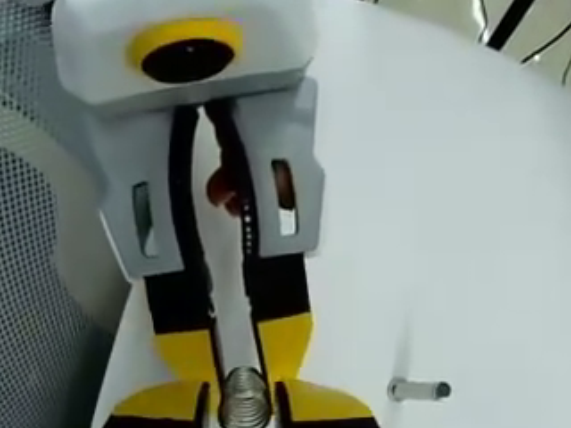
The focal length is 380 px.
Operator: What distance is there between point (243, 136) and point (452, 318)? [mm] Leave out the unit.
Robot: 219
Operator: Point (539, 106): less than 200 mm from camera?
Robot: No
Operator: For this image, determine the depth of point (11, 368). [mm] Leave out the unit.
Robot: 168
